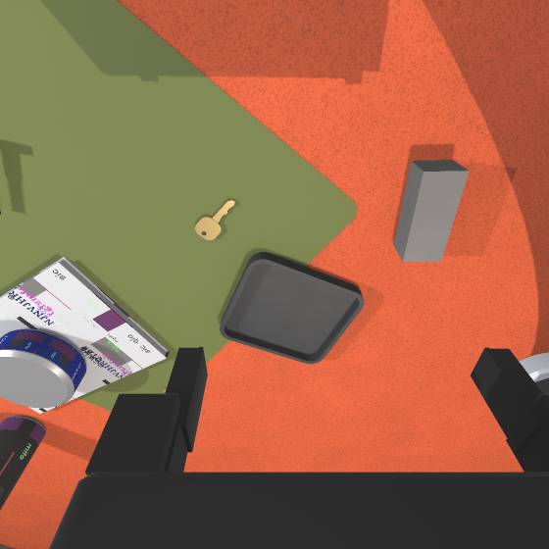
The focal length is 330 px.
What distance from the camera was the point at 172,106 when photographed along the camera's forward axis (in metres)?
0.220

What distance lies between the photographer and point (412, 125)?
0.226m

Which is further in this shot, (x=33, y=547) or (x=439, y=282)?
(x=33, y=547)

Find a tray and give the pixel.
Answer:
[289, 309]

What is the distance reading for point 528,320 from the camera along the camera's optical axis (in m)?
0.324

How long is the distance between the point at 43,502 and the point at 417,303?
0.695 metres

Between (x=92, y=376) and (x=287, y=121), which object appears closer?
(x=287, y=121)

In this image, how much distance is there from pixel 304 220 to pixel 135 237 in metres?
0.140

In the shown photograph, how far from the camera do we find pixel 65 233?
0.275 metres

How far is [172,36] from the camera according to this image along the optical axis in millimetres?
199

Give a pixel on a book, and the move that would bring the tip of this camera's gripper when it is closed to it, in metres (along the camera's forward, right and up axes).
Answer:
(80, 324), offset (0.202, -0.209, -0.017)

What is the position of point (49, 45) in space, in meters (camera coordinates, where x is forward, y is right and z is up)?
(0.202, -0.136, 0.139)

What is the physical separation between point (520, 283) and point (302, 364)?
0.220 m

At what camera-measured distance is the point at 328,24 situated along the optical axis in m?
0.195

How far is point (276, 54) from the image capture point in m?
0.203

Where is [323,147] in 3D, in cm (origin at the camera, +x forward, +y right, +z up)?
(23.4, 3.4, 8.9)

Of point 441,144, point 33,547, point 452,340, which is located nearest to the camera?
point 441,144

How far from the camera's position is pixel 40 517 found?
610 millimetres

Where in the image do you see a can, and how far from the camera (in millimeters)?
(39, 368), 304 millimeters

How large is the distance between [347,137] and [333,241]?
0.082 metres

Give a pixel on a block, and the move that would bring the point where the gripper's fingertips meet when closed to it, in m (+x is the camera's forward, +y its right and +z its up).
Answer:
(428,209), offset (0.116, 0.084, 0.076)

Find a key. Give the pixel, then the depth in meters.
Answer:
(213, 223), 0.265 meters
